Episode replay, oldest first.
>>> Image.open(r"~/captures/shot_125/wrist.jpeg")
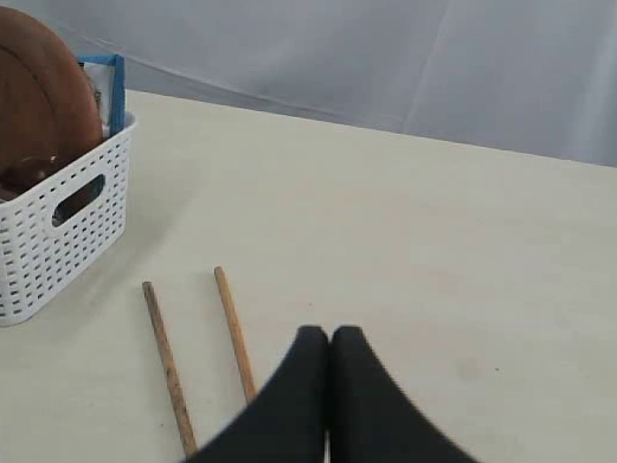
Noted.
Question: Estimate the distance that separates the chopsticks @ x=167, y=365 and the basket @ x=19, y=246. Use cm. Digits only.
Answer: 10.8

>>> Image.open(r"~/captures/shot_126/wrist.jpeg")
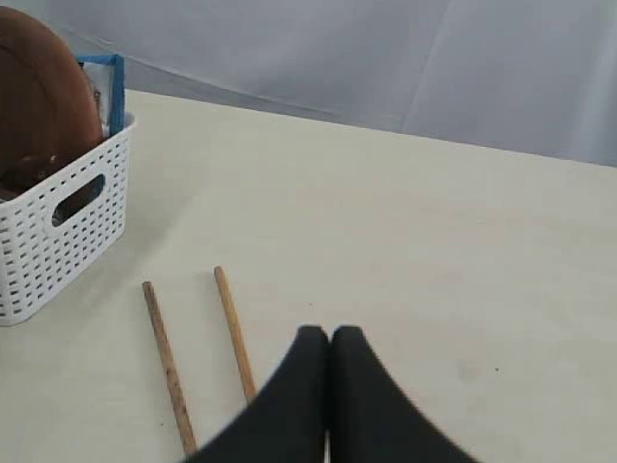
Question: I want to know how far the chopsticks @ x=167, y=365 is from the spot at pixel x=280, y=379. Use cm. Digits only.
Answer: 28.0

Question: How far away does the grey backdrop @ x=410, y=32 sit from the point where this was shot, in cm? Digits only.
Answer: 97.0

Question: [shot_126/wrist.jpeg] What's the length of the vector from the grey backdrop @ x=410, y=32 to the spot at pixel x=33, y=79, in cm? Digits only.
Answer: 73.4

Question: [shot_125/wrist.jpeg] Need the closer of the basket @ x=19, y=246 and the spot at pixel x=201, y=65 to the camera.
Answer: basket @ x=19, y=246

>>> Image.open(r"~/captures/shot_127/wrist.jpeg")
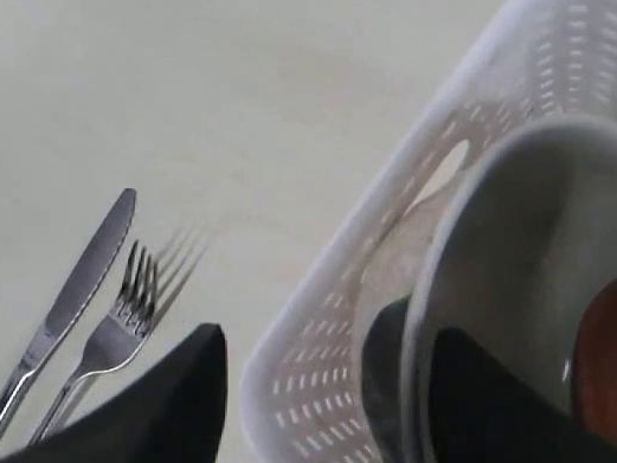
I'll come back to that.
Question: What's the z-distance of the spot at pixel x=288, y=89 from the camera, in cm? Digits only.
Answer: 26.7

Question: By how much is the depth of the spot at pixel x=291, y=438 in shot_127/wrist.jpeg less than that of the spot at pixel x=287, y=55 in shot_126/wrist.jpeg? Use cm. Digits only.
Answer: 78.4

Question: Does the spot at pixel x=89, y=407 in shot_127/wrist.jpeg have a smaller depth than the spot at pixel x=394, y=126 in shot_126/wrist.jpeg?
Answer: Yep.

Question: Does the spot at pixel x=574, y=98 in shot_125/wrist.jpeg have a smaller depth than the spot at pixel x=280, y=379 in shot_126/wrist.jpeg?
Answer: Nope.

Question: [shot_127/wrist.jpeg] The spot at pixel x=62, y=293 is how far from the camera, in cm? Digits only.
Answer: 29.5

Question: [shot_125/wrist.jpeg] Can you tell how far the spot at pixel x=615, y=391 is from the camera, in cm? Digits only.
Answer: 39.2

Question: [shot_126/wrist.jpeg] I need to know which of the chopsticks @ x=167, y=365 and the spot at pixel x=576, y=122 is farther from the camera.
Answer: spot at pixel x=576, y=122

